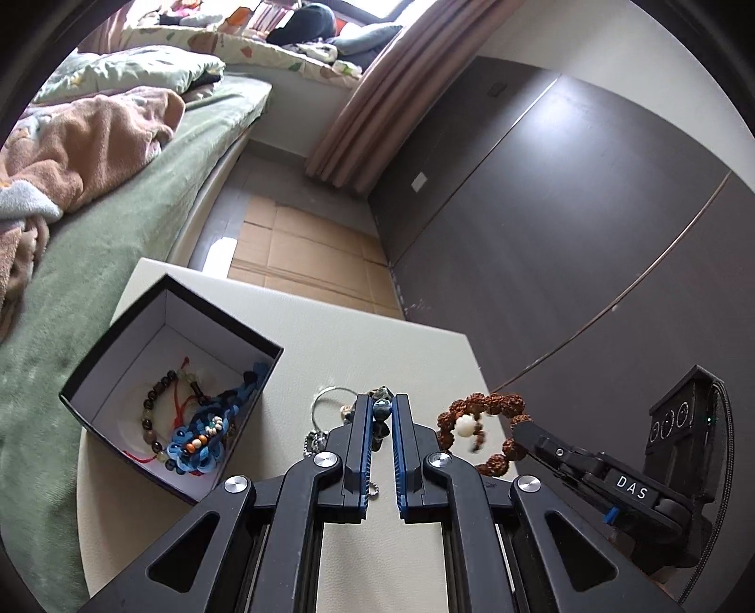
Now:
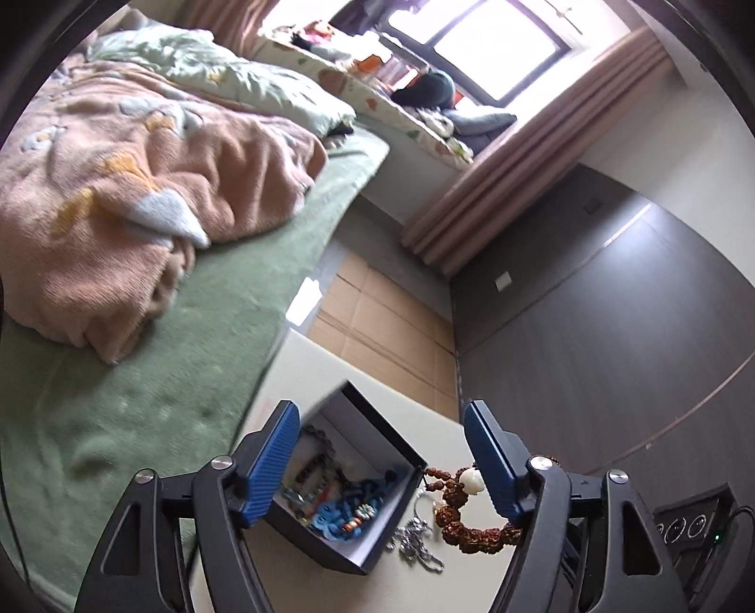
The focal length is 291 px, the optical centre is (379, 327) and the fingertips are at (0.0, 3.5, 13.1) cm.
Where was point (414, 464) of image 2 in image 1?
[272, 355]
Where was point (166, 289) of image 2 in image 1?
[22, 263]
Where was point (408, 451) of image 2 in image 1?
[259, 340]
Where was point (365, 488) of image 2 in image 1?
[226, 401]
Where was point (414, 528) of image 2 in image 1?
[314, 441]
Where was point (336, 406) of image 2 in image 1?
[172, 310]
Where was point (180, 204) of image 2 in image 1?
[27, 188]
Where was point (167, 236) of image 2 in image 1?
[20, 219]
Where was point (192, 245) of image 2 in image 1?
[44, 218]
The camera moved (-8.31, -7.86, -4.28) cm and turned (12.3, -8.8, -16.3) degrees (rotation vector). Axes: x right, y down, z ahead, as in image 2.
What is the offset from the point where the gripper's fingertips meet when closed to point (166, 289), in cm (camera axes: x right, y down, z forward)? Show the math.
Match in image 1: (22, 263)
Lens distortion: too large to triangulate
Estimated depth ≈ 19.3 cm
Right of the camera ≈ -17.8 cm
Down from the camera ≈ -3.2 cm
Offset = (right, down, depth) - fingertips = (-17.8, -3.2, 19.3) - (0.0, 3.5, 13.1) = (-17.8, -6.7, 6.2) cm
If I closed now, would that point be between the fingertips? no
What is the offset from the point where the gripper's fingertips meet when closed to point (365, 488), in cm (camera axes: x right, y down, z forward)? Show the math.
Match in image 1: (226, 401)
Lens distortion: too large to triangulate
Estimated depth ≈ 22.4 cm
Right of the camera ≈ -1.2 cm
Down from the camera ≈ 13.8 cm
Offset = (right, down, depth) - fingertips = (-1.2, 13.8, 22.4) - (0.0, 3.5, 13.1) = (-1.2, 10.3, 9.3) cm
If I closed now, would that point be between the fingertips? no
